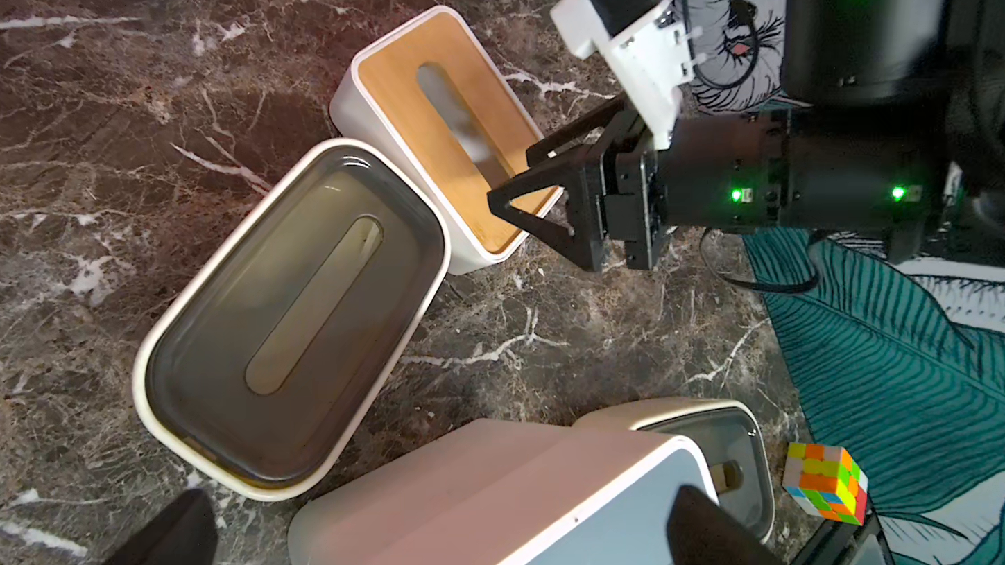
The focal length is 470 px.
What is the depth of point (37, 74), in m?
0.290
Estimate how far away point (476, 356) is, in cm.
39.8
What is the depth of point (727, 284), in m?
0.594
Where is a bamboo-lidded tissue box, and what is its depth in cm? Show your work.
Pixel: (427, 102)
Edge pixels: (377, 41), (520, 243)
Size in the image = sqrt((520 - 377)^2 + (243 - 41)^2) = 247 px
Physical size ≈ 18.1 cm
Depth = focal length * physical size / size in the image = 470 * 18.1 / 247 = 34.4 cm
